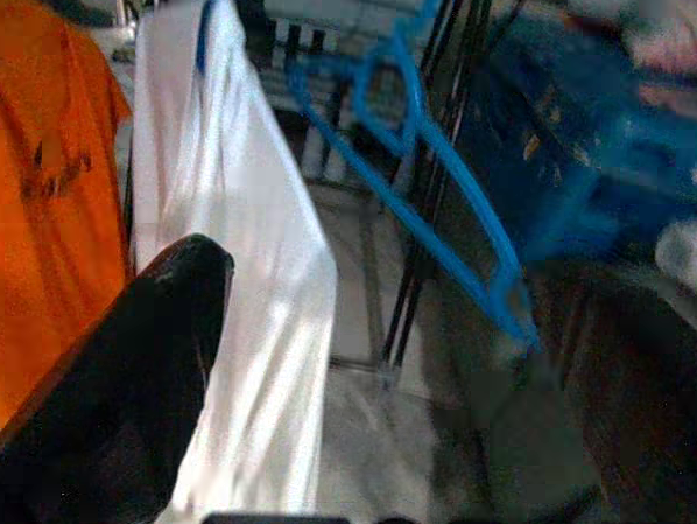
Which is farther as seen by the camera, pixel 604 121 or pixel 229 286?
pixel 604 121

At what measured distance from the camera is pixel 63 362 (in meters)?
0.06

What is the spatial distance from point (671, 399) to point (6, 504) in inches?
3.35

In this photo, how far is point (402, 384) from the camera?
3.515 feet

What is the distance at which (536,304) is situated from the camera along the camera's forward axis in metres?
0.10

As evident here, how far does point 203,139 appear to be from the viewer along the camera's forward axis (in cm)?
29.8

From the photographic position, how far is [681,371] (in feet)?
0.22

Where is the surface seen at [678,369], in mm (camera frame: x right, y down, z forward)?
(47, 15, 67)

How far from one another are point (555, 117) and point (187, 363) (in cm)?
73.3

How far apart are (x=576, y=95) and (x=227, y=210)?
0.57 metres

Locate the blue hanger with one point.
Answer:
[434,177]

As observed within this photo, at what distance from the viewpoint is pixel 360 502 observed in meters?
0.86

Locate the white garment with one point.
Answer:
(234,212)

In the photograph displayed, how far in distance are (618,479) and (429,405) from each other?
1023 millimetres

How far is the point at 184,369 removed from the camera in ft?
0.25

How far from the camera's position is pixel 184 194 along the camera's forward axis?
0.32 meters

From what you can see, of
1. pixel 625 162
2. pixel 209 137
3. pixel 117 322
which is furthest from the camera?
pixel 625 162

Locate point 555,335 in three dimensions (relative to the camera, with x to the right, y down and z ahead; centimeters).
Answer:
(4.1, 1.5, 9.4)

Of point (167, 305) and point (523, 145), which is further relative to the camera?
point (523, 145)
